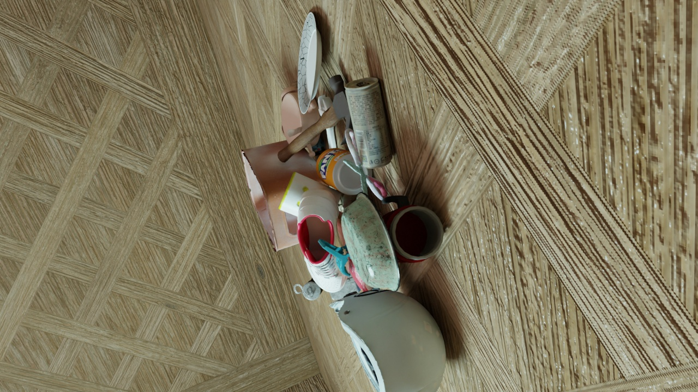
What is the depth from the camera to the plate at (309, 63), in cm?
96.6
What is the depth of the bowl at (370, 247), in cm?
74.9
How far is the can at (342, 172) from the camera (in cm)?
98.6
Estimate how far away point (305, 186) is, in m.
0.97
